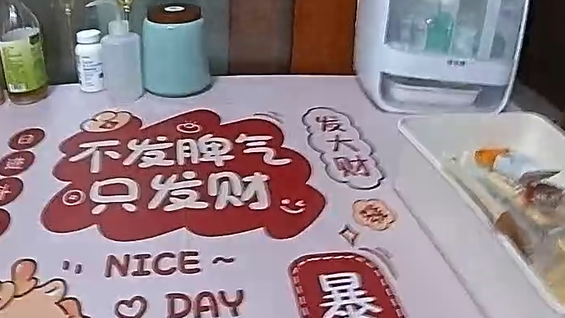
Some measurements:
Assuming the camera doesn't move, which way should the white cabinet at (445, 20) be pushed sideways so it sits in the horizontal centre of the image?

Left

To get to the teal canister in this view, which way must the white cabinet at (445, 20) slide, left or right?

Left

Does the teal canister have a width above 200 mm?

No

